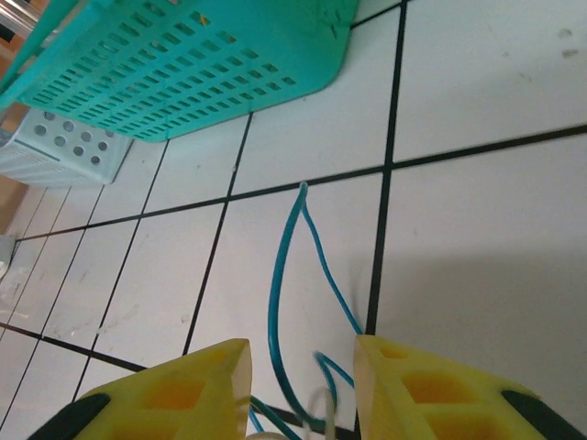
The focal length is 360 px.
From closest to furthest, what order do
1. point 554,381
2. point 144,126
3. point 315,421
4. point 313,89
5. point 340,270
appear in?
1. point 554,381
2. point 315,421
3. point 340,270
4. point 313,89
5. point 144,126

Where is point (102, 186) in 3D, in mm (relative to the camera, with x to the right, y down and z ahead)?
(-187, -37, 353)

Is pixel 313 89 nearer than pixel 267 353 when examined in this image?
No

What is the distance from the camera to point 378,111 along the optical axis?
166 millimetres

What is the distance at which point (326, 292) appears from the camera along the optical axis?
0.143 m

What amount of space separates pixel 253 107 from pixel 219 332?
0.132 metres

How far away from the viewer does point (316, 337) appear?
13.8cm

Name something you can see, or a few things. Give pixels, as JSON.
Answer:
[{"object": "thin blue cable", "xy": [271, 312]}]

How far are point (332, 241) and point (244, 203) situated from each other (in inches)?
2.63

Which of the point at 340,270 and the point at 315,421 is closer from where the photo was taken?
the point at 315,421

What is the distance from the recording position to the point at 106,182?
336 millimetres

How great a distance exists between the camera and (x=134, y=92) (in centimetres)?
21.0

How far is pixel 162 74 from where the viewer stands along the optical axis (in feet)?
0.617

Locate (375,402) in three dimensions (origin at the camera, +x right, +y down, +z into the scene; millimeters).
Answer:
(16, 35, 71)

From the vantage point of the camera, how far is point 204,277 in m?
0.196

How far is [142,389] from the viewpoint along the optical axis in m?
0.066

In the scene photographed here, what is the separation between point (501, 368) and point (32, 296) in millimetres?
402

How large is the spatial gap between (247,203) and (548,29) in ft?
0.487
